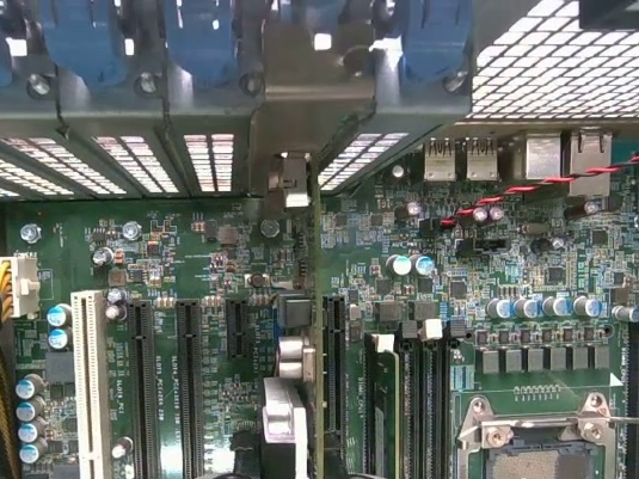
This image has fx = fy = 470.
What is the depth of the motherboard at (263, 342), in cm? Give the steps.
Actual size ≈ 27.5 cm
Opposite edges: (15, 329), (628, 362)
Size in the image = sqrt((628 - 15)^2 + (362 - 329)^2) = 614 px
Depth = focal length * actual size / size in the image = 470 * 27.5 / 614 = 21.1 cm
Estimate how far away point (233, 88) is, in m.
0.090
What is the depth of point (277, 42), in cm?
8.6
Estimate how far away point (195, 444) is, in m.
0.204
